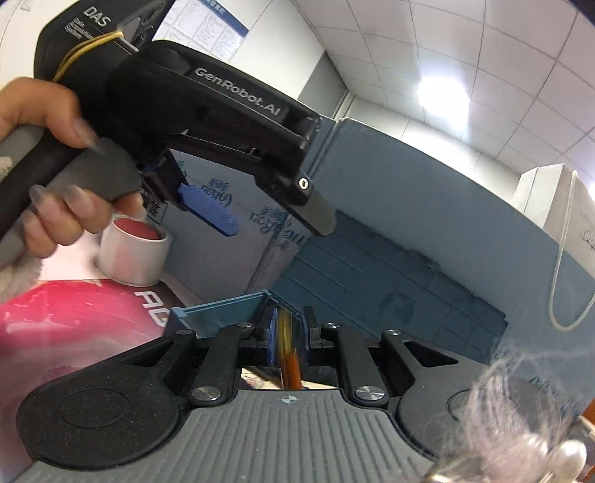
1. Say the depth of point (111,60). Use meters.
0.083 m
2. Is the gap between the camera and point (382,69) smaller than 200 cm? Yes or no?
no
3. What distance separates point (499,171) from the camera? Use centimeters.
289.4 cm
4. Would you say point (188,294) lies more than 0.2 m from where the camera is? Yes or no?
yes
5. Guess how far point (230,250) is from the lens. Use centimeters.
33.3 cm
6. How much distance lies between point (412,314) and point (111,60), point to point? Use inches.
10.2 in
